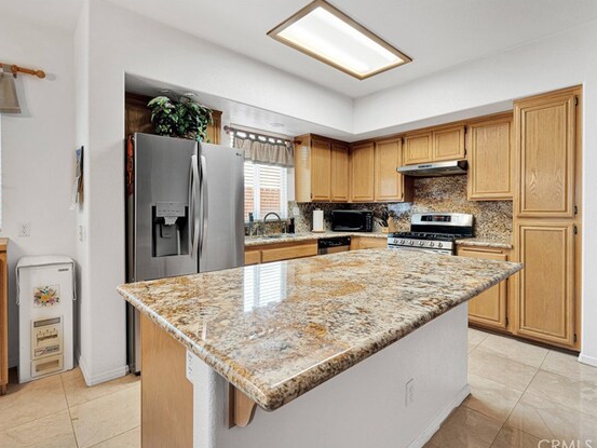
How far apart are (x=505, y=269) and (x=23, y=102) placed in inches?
139

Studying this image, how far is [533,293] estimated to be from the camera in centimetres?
294

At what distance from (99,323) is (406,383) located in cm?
211

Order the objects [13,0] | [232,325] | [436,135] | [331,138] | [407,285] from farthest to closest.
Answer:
1. [331,138]
2. [436,135]
3. [13,0]
4. [407,285]
5. [232,325]

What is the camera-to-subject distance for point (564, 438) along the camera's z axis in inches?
69.3

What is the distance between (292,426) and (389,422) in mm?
644

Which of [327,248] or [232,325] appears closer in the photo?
[232,325]

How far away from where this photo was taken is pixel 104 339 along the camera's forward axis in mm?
2339

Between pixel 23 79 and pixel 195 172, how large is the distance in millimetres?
1536

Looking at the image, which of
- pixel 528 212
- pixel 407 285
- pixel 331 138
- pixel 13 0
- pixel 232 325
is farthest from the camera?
pixel 331 138

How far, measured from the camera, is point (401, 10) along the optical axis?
2.40 meters

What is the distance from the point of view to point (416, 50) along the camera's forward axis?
300cm

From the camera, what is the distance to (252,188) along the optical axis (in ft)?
13.9

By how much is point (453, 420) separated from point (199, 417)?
5.64 ft

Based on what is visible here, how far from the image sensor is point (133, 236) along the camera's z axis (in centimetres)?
238

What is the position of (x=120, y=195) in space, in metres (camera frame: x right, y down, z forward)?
(-1.34, -0.21, 2.41)

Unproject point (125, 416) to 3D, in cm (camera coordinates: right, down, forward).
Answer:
(-105, 117, 195)

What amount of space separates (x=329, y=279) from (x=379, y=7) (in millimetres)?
2129

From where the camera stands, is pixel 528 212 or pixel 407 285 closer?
pixel 407 285

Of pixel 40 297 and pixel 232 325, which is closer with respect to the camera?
pixel 232 325

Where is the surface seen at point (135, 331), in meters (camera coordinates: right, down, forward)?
(-1.24, 0.82, 2.44)

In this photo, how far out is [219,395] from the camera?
0.82 metres

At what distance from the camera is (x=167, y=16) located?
250cm
